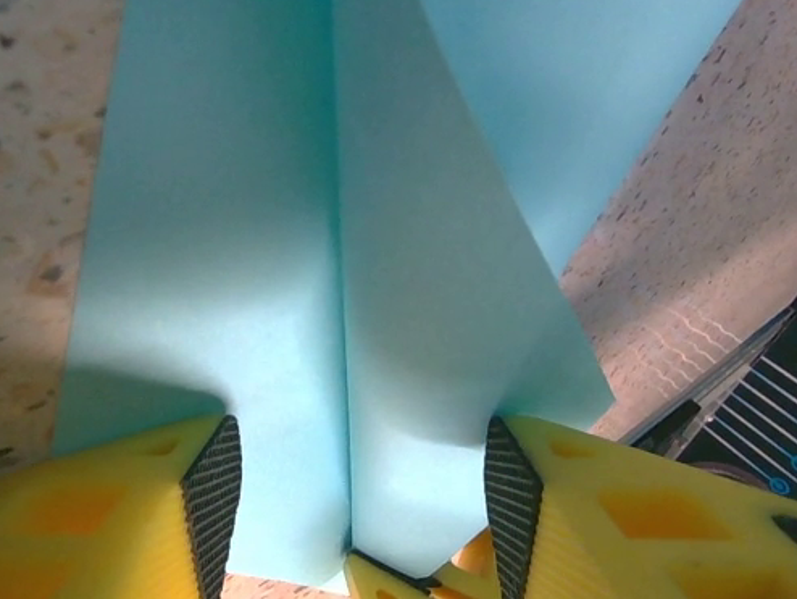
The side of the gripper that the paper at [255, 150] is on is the left.
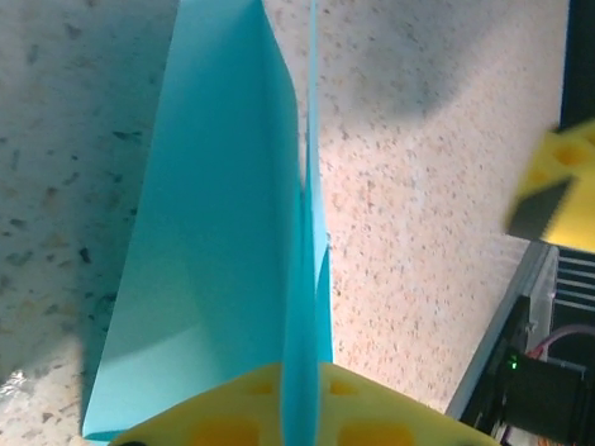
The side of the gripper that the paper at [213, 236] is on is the left.
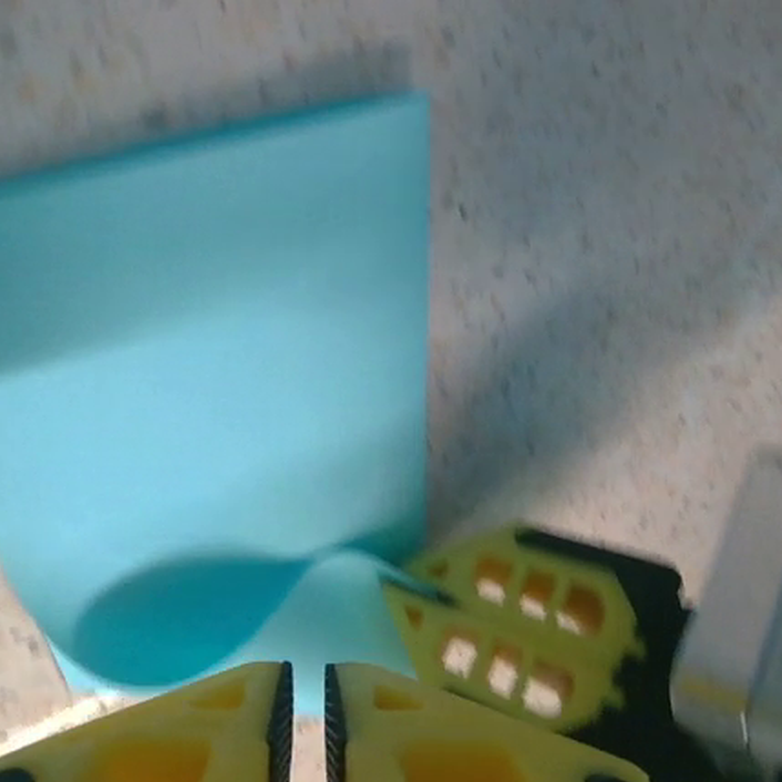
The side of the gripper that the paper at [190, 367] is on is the left.
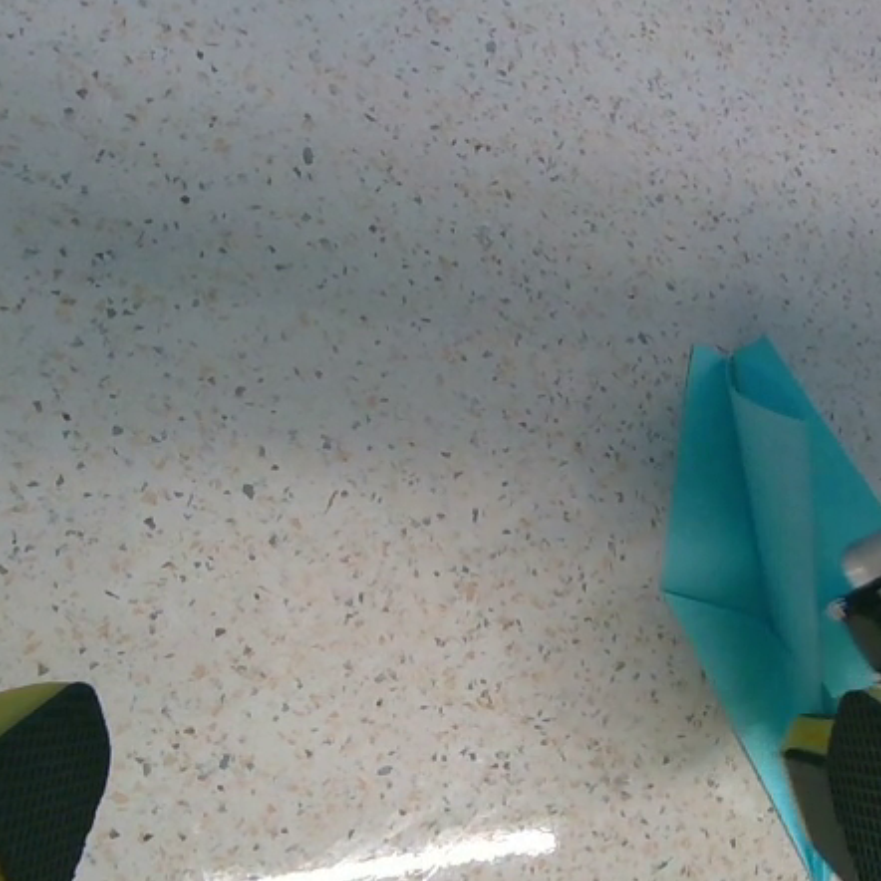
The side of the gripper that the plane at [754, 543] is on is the right.
